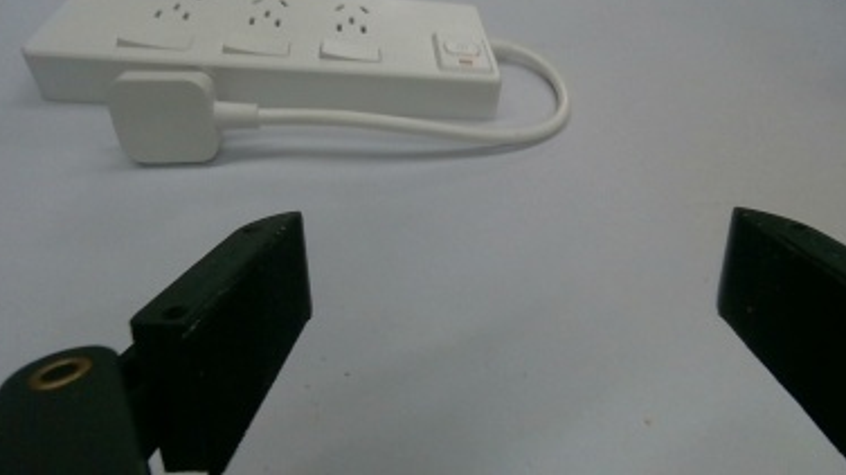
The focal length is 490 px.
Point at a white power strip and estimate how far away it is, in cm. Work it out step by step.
Pixel: (293, 48)
Endpoints: (37, 34), (491, 55)
Size in pixels = sqrt((491 - 37)^2 + (55 - 34)^2) = 454 px
True size ≈ 20.9 cm
Depth = focal length * true size / size in pixels = 490 * 20.9 / 454 = 22.6 cm
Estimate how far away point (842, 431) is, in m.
0.071
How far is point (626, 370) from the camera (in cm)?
17.3
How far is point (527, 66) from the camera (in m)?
0.310
